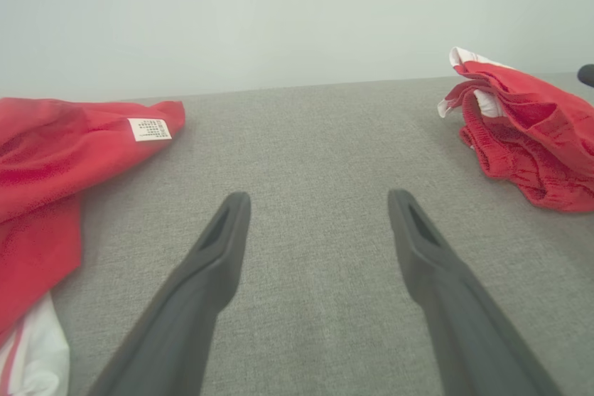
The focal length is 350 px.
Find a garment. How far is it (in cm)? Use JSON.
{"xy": [582, 166], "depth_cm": 23.9}
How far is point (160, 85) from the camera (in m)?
0.566
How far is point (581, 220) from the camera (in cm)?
25.6
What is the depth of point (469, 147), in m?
0.319
